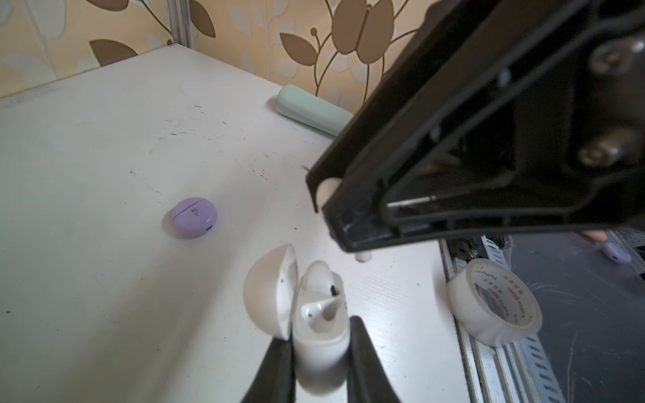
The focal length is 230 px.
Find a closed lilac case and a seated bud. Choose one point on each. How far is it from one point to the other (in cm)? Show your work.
Closed lilac case: at (194, 217), depth ≈ 26.9 cm
Seated bud: at (316, 279), depth ≈ 9.7 cm
Offset in the image plane ≈ 15.1 cm
Depth offset = 26.9 − 9.7 = 17.2 cm
Distance = √(offset in the image plane² + depth offset²) = √(15.1² + 17.2²) = 22.9 cm
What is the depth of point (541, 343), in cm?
31.4
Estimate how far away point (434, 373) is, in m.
0.254
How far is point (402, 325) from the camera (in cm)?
27.9
